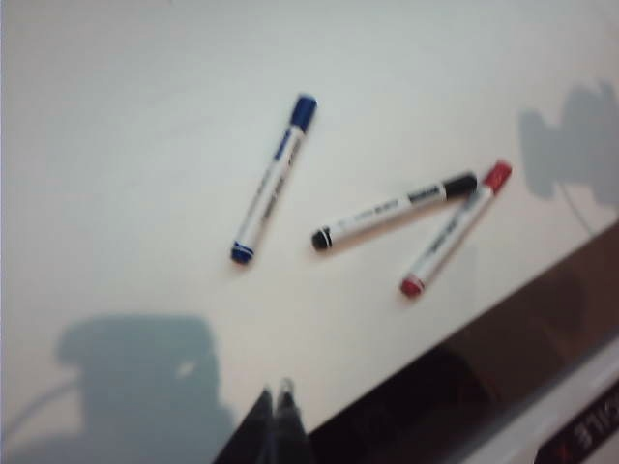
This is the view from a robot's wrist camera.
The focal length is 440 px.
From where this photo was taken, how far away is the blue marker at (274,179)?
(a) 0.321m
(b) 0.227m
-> (a) 0.321m
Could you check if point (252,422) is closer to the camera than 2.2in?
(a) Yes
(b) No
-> (b) No
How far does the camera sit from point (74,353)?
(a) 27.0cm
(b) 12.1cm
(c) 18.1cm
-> (a) 27.0cm
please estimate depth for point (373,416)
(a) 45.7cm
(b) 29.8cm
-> (b) 29.8cm
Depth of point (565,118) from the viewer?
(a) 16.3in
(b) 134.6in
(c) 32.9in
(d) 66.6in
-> (a) 16.3in
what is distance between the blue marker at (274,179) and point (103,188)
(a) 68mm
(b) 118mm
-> (b) 118mm
